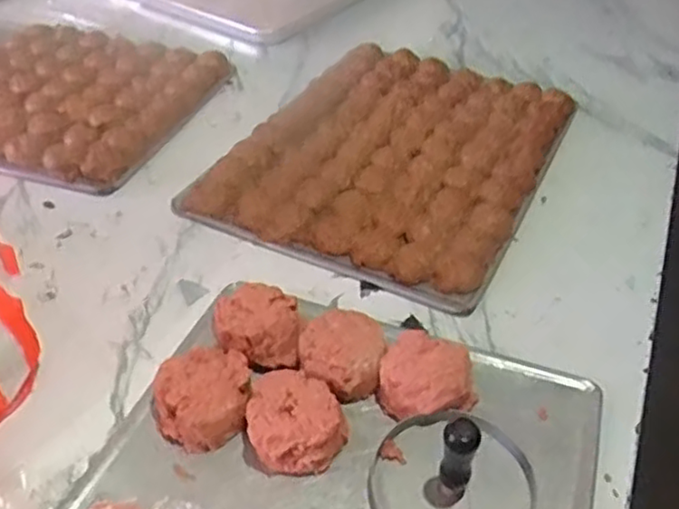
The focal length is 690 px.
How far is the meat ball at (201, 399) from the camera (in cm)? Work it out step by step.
Endpoints: (201, 347), (201, 452)
Actual size ≈ 7.8 cm
Apparent size = 452 − 347 = 105 px
Depth = focal length × actual size ÷ apparent size = 690 × 7.8 ÷ 105 = 51.3 cm
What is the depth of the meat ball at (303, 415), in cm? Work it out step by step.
Endpoints: (297, 370), (297, 475)
Actual size ≈ 7.6 cm
Apparent size = 475 − 370 = 105 px
Depth = focal length × actual size ÷ apparent size = 690 × 7.6 ÷ 105 = 49.9 cm
